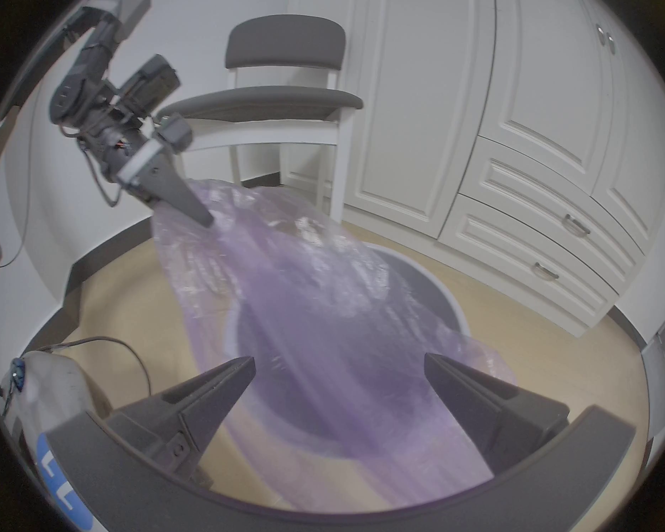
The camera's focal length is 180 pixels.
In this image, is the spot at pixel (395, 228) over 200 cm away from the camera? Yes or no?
no
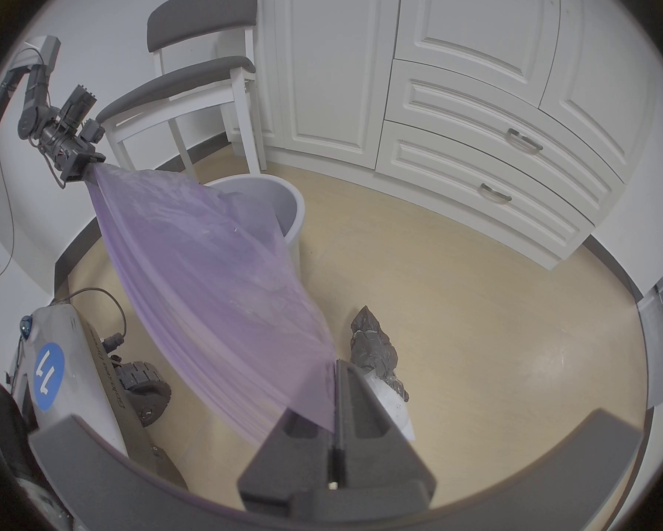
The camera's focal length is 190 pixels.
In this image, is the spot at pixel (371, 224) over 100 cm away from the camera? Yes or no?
no
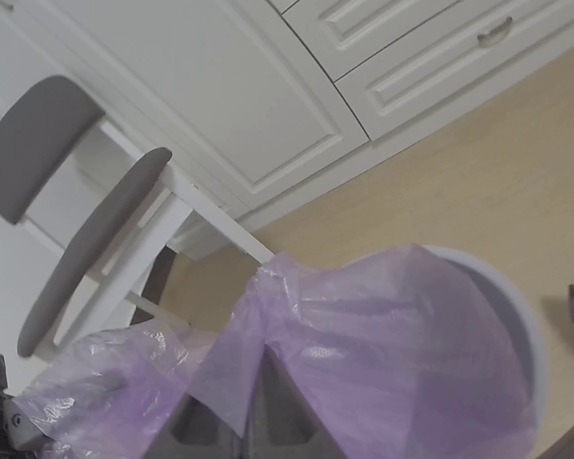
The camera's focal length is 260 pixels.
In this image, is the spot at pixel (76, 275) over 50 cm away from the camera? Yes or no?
no
